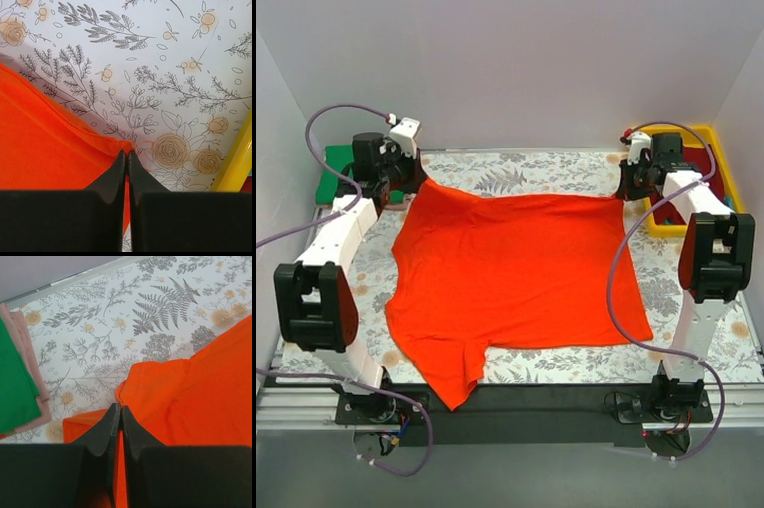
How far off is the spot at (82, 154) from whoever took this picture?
228 mm.

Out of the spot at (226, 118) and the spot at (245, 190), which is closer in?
The spot at (245, 190).

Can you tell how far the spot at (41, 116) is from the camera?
232 mm.

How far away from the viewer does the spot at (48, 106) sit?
220 mm.

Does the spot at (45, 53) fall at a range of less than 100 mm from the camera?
No.

